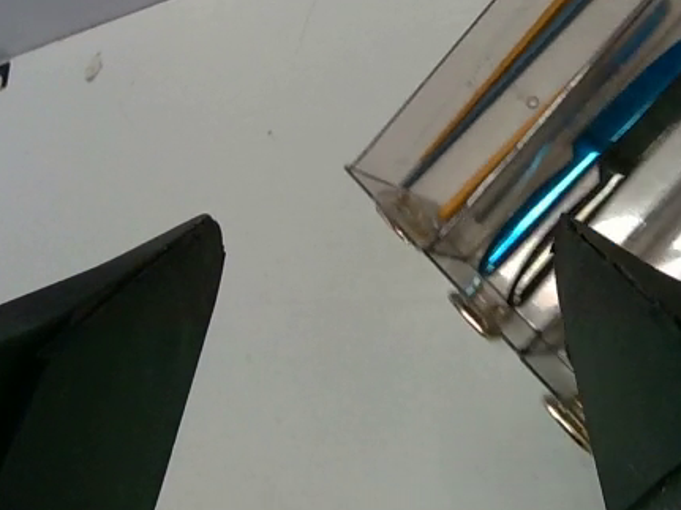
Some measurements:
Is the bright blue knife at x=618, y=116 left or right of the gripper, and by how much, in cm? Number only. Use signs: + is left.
-13.5
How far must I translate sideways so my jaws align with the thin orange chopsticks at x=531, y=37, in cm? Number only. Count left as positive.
-8.7
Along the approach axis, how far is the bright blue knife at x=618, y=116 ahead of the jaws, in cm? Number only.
19.0
